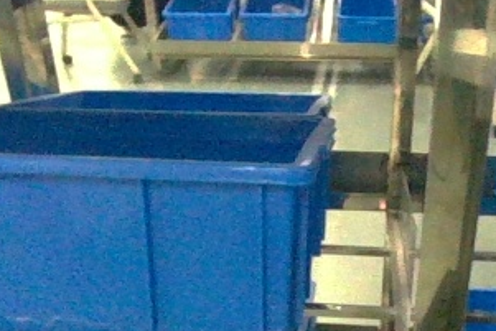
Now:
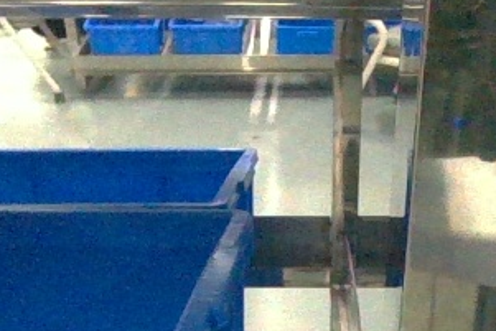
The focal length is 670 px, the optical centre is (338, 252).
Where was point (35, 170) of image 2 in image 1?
[152, 107]
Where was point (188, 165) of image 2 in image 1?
[274, 105]
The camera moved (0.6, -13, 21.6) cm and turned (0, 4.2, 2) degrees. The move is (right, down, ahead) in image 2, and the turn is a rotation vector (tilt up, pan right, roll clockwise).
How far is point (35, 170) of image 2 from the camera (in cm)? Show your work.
In image 1: (152, 107)
Lens distortion: small
Without the rotation = (152, 107) rotated by (0, -4.2, -2) degrees = (93, 111)
Parallax in y = 111 - 170 = -59 px
Pixels from centre = 111 - 252 = -141 px
Depth = (focal length × move down - pixels from centre × move ahead) / parallax = (670 × (-13) - (-141) × 21.6) / (-59) = (-8710 - (-3045.6)) / (-59) = -5664.4 / (-59) = 96.0 cm
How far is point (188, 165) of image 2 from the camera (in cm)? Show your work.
In image 1: (274, 105)
Lens distortion: small
Without the rotation = (274, 105) rotated by (0, -4.2, -2) degrees = (219, 107)
Parallax in y = 107 - 165 = -58 px
Pixels from centre = 107 - 252 = -145 px
Depth = (focal length × move down - pixels from centre × move ahead) / parallax = (670 × (-13) - (-145) × 21.6) / (-58) = (-8710 - (-3132)) / (-58) = -5578 / (-58) = 96.2 cm
